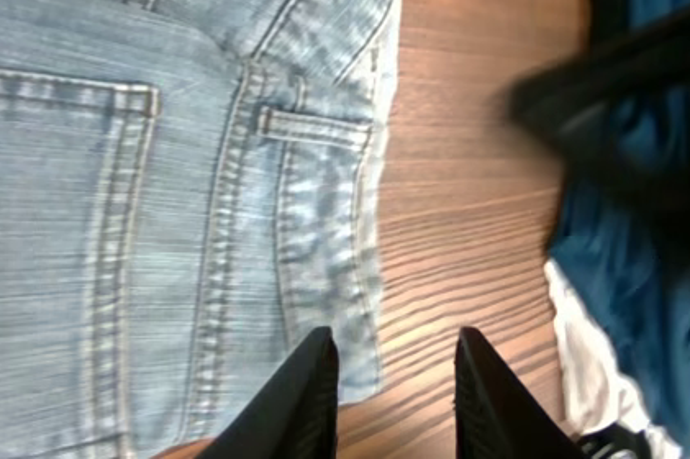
Prompt: sideways + vertical offset from gripper axis to the denim at x=135, y=58
Give it in cm. Roughly is fine. Use a full sentence.
Response: Pointing the fingers straight at the denim at x=135, y=58 calls for a shift of 11 cm to the left and 2 cm up.

Prompt: How far away from the viewer does the denim at x=135, y=58 sit? Give it in cm. Roughly is fine. Use a full sentence.
Response: The denim at x=135, y=58 lies at roughly 21 cm from the camera.

